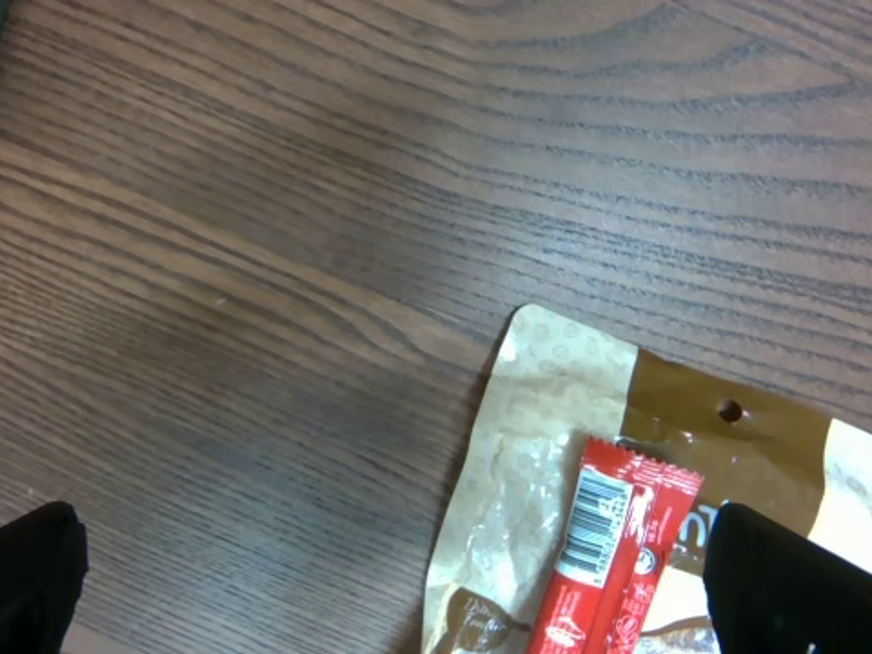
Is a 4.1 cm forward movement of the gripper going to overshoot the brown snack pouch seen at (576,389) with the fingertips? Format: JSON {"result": false}
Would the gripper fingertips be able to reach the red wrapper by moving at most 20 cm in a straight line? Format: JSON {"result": true}
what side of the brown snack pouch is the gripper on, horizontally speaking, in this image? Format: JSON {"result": "left"}
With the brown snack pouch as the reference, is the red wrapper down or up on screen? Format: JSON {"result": "down"}
